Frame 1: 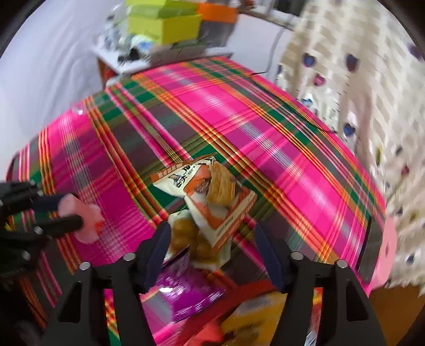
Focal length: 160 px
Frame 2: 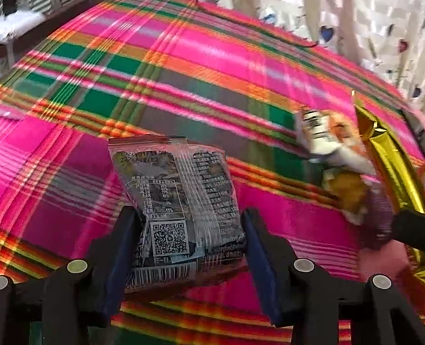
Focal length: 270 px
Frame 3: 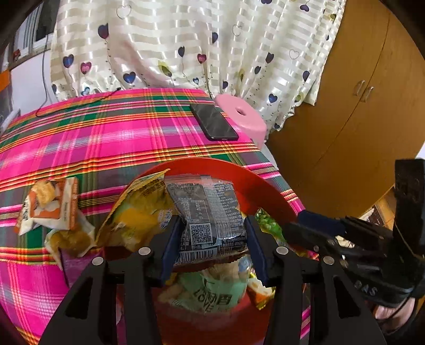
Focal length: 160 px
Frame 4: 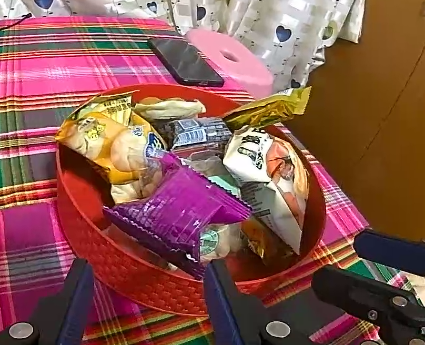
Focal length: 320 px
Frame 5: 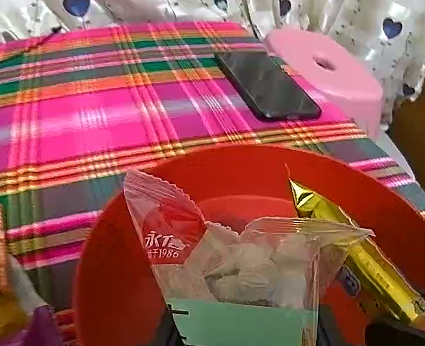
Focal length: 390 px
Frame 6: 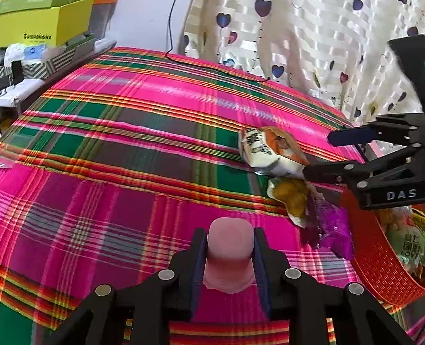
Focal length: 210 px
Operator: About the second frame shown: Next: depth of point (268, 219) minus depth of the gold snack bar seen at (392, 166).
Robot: 0.083 metres behind.
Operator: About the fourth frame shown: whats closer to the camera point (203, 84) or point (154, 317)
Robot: It's point (154, 317).
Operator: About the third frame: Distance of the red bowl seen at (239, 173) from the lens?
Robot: 0.221 metres.
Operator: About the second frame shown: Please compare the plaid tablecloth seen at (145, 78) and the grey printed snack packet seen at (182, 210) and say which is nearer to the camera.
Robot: Closer: the grey printed snack packet
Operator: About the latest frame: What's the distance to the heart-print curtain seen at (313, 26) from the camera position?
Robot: Maybe 0.492 metres.
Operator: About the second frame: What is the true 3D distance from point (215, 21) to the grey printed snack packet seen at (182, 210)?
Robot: Around 0.461 metres, point to point.
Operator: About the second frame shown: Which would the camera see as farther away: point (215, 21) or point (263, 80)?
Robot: The farther one is point (215, 21).
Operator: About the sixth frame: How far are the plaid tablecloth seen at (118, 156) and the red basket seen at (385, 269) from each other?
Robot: Looks like 0.303 metres.
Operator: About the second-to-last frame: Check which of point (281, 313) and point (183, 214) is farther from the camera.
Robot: Point (183, 214) is further.
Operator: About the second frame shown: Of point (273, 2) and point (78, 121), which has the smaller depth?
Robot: I'd say point (78, 121).
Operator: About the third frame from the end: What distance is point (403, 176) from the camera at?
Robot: Looks like 0.877 metres.
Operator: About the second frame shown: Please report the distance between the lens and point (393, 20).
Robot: Point (393, 20) sits about 0.555 metres away.
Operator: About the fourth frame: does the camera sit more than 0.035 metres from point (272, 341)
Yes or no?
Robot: yes
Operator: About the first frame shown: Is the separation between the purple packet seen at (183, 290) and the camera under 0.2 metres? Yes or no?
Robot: yes
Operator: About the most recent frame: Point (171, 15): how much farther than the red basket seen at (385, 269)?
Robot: Approximately 0.405 metres.
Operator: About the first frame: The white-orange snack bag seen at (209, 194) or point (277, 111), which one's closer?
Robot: The white-orange snack bag seen at (209, 194) is closest.
